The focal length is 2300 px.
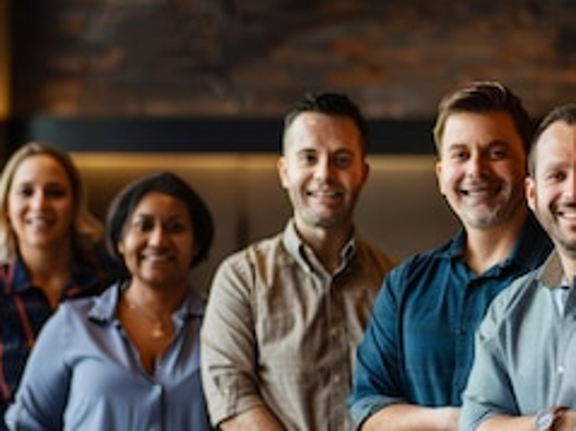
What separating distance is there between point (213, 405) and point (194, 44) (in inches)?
186

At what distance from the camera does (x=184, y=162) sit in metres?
9.08

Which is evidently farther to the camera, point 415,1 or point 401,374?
point 415,1

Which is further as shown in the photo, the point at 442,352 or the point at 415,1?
the point at 415,1

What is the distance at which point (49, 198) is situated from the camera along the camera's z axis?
5.69 metres

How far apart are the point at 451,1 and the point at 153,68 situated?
3.99 feet

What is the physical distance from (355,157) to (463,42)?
4.55 m

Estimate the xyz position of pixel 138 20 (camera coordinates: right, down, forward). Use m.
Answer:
(-0.59, -0.78, 9.18)

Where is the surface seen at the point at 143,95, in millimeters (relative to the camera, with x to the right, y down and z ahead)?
(-572, -477, 9147)

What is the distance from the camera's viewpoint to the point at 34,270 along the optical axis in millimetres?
5715

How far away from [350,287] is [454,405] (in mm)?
584

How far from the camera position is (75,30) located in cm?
922

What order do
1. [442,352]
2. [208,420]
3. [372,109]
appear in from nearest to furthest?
[442,352], [208,420], [372,109]

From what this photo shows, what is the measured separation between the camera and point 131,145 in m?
8.90

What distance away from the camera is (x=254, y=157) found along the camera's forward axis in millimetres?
8990

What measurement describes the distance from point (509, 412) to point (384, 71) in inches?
211

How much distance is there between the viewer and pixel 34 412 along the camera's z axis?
505cm

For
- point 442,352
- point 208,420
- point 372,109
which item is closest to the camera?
point 442,352

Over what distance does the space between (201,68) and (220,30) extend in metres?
0.17

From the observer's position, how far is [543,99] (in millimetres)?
8904

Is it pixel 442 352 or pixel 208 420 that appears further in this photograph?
pixel 208 420

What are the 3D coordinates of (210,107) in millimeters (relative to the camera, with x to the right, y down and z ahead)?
(-302, -426, 9062)

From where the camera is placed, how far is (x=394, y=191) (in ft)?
29.7
